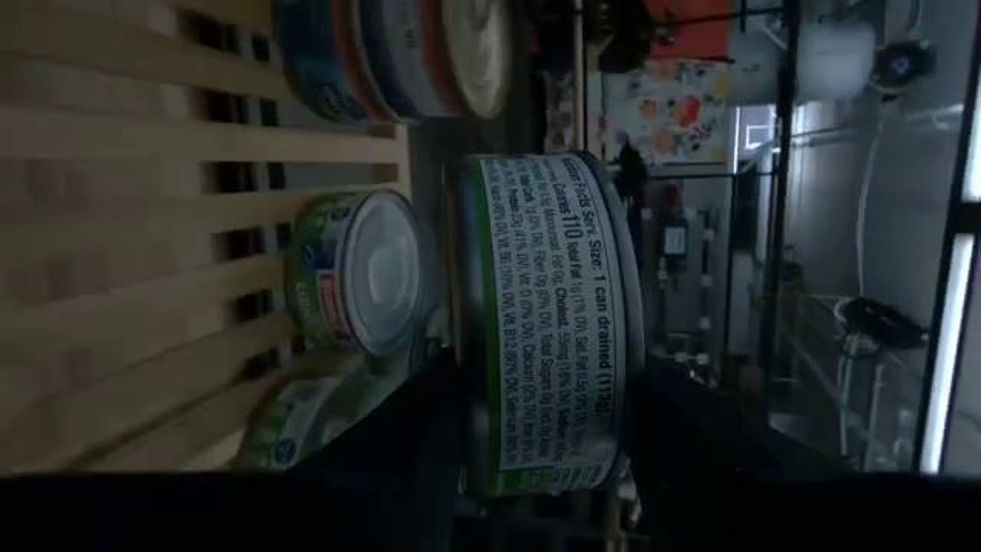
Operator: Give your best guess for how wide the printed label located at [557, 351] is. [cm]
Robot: 2.4 cm wide.
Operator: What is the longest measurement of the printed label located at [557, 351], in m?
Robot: It's 0.066 m long.
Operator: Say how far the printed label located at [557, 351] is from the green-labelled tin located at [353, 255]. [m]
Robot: Approximately 0.154 m.
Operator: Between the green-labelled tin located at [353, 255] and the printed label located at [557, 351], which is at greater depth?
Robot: The green-labelled tin is further.
